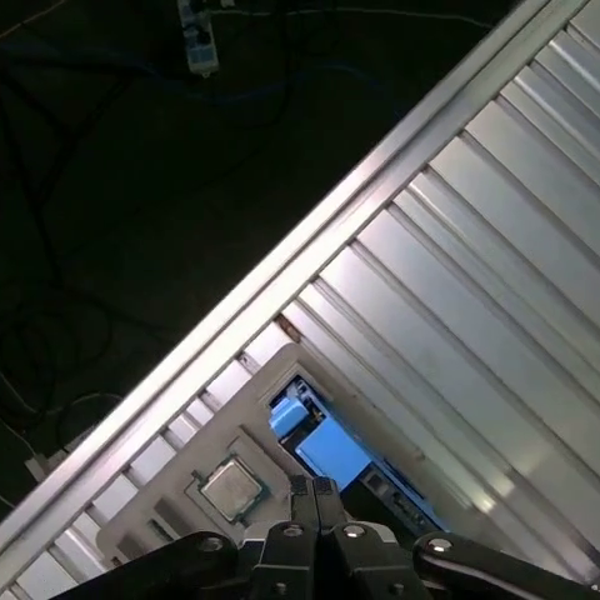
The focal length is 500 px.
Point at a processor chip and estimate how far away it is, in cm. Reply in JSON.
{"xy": [231, 488], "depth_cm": 34.5}
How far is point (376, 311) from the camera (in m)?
0.371
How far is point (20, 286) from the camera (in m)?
1.223
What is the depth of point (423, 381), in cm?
36.9
